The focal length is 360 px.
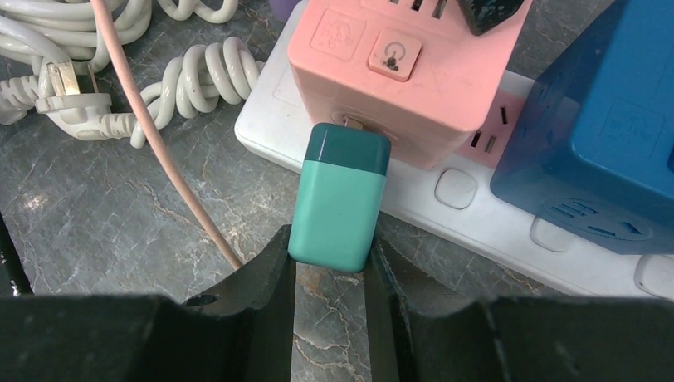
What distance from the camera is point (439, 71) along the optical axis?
0.326 ft

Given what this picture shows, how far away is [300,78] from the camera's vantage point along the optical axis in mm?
109

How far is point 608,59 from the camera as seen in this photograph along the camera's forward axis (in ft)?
0.31

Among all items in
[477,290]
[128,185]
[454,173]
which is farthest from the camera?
[128,185]

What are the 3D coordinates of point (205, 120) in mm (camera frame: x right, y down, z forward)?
(-73, -39, 198)

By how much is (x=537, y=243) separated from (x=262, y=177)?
5.19 inches

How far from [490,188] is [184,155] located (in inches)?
6.14

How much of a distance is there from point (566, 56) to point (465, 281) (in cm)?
10.4

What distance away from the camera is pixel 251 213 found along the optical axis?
0.617ft

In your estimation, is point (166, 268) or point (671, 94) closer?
point (671, 94)

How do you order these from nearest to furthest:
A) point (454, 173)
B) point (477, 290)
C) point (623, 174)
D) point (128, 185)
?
point (623, 174), point (454, 173), point (477, 290), point (128, 185)

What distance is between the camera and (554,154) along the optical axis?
9.8cm

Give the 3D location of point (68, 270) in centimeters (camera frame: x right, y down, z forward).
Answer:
(-14.6, 4.3, 19.3)

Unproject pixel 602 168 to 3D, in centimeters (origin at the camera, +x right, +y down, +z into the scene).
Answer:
(6.6, -0.6, 8.9)

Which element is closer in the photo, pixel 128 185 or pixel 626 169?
pixel 626 169

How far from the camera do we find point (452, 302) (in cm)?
7.0

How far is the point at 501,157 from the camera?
0.493 feet

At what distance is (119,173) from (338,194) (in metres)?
0.15

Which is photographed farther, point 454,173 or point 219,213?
point 219,213

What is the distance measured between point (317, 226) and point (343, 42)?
0.06m

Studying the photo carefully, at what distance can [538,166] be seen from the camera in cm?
10.8

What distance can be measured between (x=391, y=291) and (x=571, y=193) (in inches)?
2.73

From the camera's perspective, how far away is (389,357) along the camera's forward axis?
0.222ft
